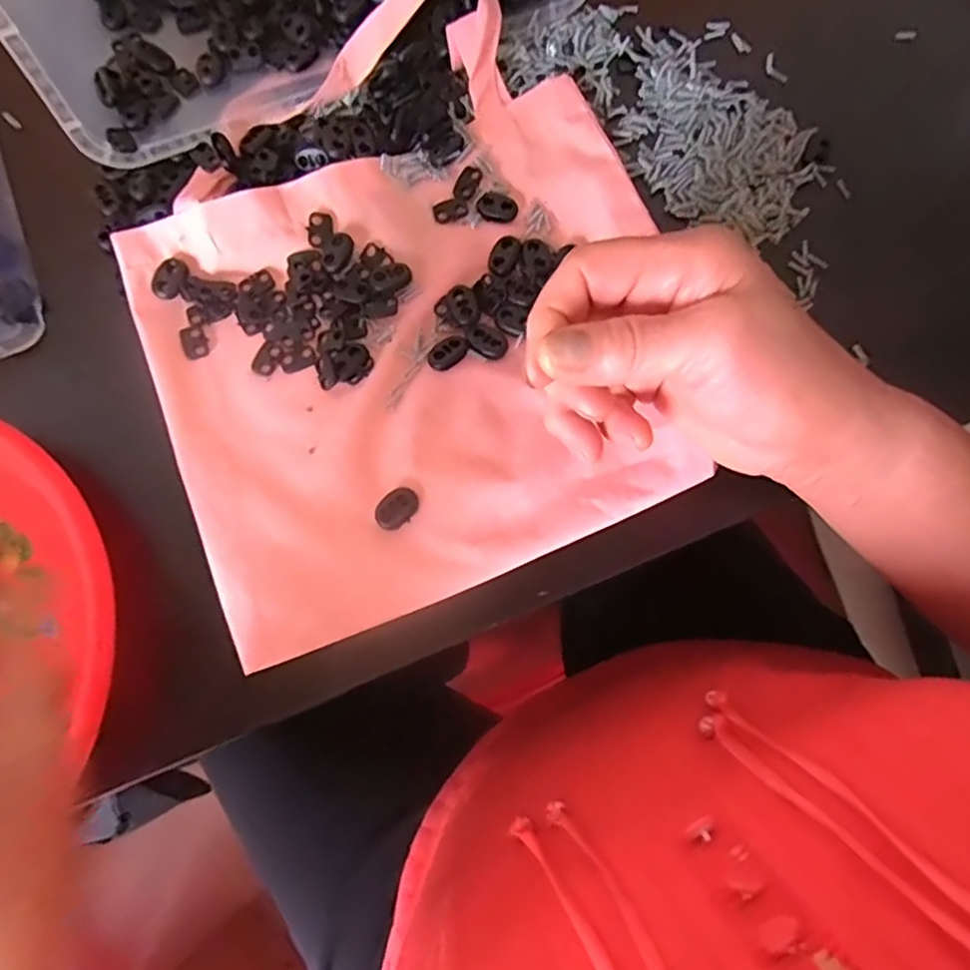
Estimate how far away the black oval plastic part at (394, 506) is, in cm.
31.4
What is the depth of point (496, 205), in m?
0.358
